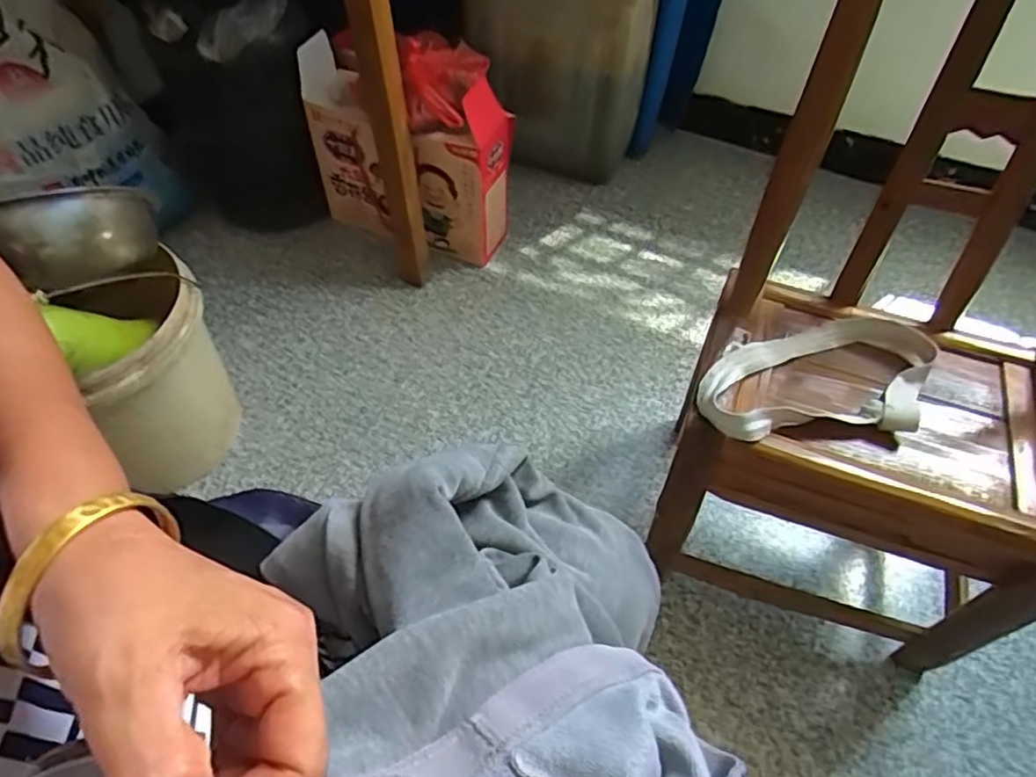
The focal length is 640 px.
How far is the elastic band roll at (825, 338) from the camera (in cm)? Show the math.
Endpoints: (697, 386), (928, 372)
True span ≈ 23.0 cm
Span in pixels = √((928 − 697)² + (386 − 372)²) = 231 px
Distance from the camera = focal length × true span ÷ span in pixels = 640 × 23.0 ÷ 231 = 63.7 cm
